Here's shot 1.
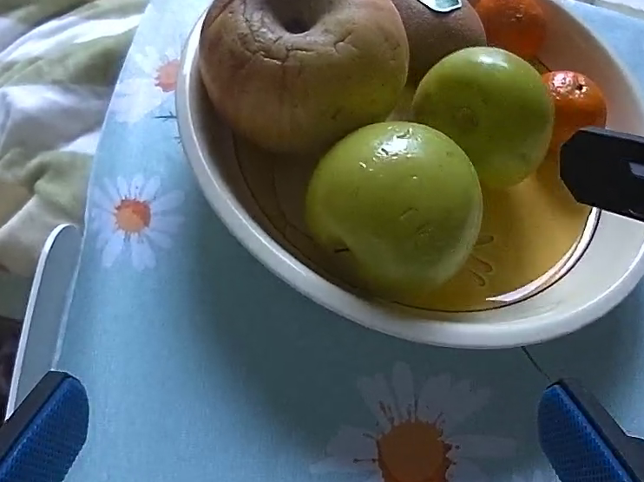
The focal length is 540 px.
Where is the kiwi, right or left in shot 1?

Right

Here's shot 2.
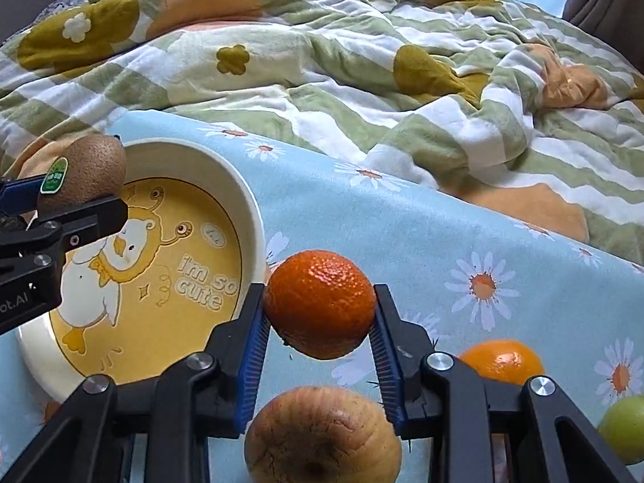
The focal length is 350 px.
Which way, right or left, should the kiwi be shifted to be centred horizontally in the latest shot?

Right

